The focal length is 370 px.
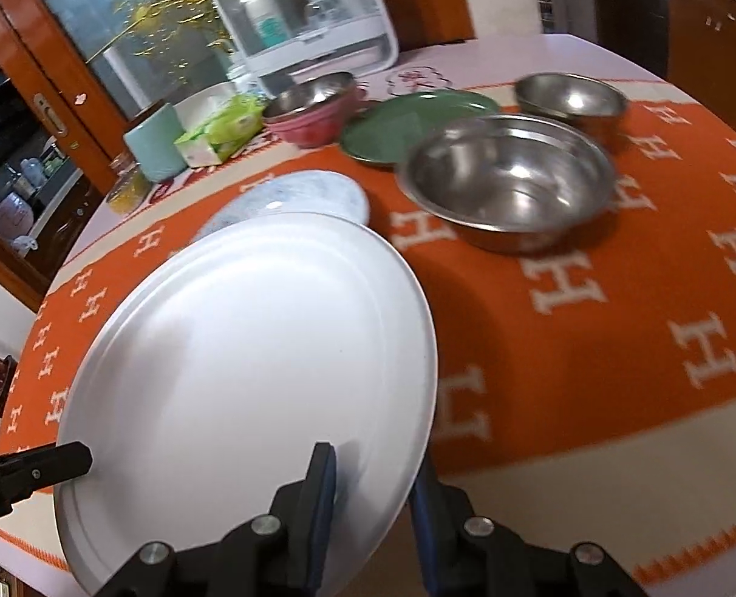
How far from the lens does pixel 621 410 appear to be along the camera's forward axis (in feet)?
0.50

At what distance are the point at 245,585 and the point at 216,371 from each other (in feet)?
0.43

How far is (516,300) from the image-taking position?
21.3 centimetres

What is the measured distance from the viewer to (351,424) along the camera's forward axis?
0.12 metres

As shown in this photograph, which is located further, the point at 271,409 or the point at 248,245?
the point at 248,245

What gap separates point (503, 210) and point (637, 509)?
8.59 inches

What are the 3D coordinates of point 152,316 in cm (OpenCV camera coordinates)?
(-13.0, 0.6, 19.7)

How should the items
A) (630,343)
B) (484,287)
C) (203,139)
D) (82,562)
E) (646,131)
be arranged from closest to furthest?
(82,562) < (630,343) < (484,287) < (646,131) < (203,139)

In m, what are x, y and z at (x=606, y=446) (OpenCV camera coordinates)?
(0.119, 0.069, 0.145)

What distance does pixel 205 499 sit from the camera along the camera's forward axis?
124 millimetres

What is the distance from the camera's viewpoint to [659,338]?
0.550ft

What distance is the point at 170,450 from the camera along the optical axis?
0.15 metres

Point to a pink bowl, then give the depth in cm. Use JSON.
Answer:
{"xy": [314, 107], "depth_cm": 35.7}

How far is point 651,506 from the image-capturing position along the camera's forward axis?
0.387 ft

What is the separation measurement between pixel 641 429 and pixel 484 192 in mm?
204

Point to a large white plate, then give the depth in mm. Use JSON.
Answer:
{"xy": [253, 366], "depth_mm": 161}

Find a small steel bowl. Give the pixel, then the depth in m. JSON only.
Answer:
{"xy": [572, 99], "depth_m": 0.282}

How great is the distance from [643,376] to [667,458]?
48mm

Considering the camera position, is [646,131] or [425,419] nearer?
[425,419]

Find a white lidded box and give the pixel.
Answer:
[307, 14]

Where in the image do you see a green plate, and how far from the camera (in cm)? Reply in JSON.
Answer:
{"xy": [411, 118], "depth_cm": 38.8}

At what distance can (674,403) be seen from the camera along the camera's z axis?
0.14m

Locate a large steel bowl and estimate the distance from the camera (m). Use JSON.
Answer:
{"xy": [511, 178], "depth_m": 0.274}
